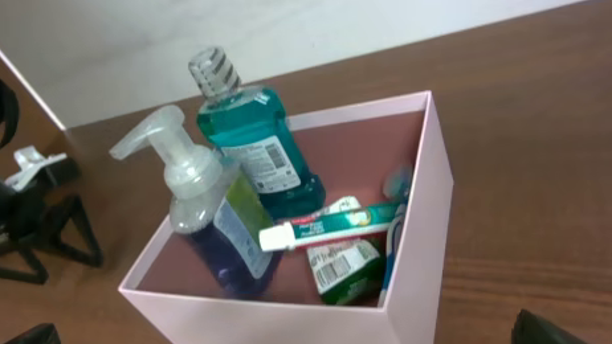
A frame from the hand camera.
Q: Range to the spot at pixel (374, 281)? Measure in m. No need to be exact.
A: It's about 0.30 meters away.
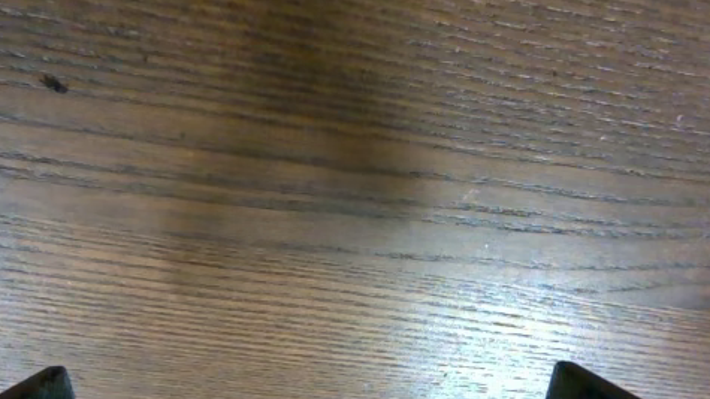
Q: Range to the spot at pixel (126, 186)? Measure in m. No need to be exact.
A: It's about 0.10 meters away.
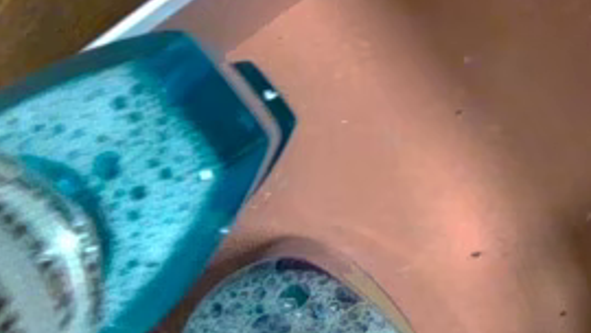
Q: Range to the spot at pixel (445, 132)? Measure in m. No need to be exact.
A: It's about 0.22 meters away.
